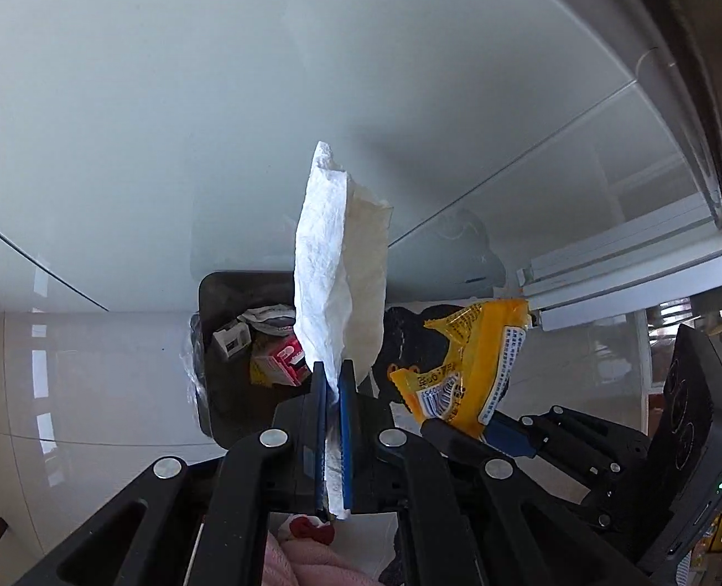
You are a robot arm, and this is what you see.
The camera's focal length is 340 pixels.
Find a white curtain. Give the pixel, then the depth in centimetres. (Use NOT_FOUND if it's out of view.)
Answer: NOT_FOUND
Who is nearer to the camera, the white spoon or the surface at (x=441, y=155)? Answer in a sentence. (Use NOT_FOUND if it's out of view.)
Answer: NOT_FOUND
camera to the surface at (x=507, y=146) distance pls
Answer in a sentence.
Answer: The camera is 17.7 cm from the surface at (x=507, y=146).
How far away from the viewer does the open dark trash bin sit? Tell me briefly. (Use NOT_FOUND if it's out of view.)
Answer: About 44.4 cm from the camera.
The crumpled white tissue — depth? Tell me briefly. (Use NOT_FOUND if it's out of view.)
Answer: 11.1 cm.
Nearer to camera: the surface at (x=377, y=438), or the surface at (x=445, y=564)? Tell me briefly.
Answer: The surface at (x=445, y=564), I think.
